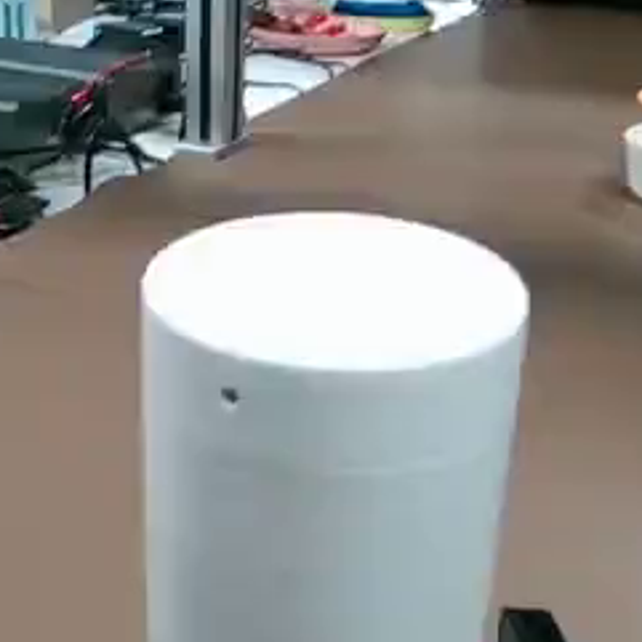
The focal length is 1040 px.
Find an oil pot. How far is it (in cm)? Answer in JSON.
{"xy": [331, 536], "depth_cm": 14.5}
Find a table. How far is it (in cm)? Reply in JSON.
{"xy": [14, 406], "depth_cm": 48.0}
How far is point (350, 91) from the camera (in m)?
1.145
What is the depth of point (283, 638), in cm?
15.3
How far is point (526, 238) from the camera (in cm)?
70.6
